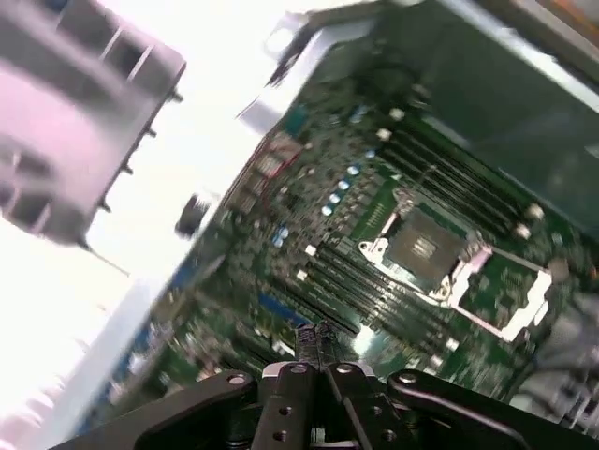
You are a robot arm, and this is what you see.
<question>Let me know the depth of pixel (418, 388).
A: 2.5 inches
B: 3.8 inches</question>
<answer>B</answer>
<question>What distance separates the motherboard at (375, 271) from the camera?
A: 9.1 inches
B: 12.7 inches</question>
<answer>B</answer>
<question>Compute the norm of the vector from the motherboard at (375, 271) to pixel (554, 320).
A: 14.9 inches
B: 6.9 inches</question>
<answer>B</answer>
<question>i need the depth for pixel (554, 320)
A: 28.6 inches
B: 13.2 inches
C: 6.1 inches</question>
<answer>B</answer>
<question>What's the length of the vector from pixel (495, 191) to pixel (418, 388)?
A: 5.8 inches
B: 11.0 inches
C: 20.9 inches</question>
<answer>B</answer>
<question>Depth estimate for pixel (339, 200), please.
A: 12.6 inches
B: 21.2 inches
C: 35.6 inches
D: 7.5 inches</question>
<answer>A</answer>
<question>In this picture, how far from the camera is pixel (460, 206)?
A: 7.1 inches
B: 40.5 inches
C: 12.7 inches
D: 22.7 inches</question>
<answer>C</answer>
